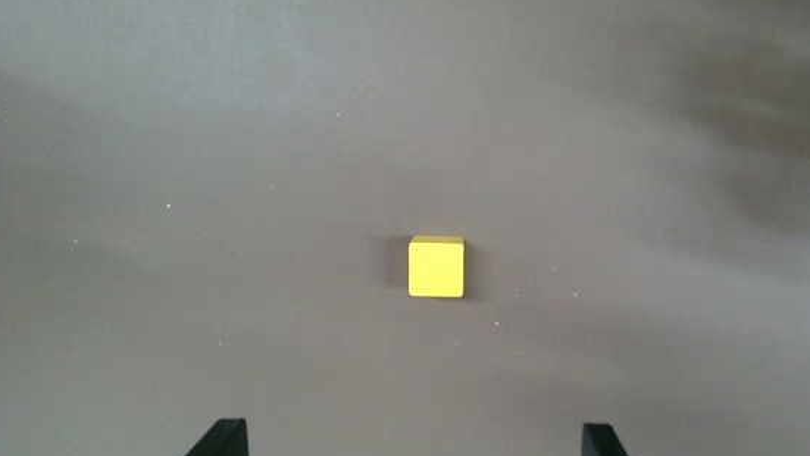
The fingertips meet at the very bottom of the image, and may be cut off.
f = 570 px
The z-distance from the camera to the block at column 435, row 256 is 50.8 cm.
